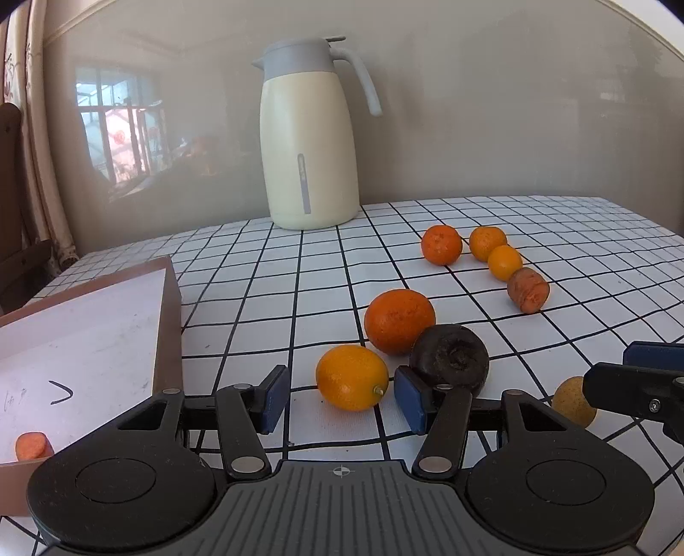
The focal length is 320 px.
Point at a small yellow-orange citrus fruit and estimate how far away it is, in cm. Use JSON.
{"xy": [353, 379], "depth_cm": 13.4}
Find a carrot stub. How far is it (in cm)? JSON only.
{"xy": [528, 289], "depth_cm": 20.0}
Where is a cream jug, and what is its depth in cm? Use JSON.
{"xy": [310, 141], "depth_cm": 36.5}
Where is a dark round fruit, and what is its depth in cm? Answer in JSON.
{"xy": [451, 359], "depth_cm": 14.7}
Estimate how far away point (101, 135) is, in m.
0.43
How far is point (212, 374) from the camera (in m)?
0.19
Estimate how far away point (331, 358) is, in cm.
14.3
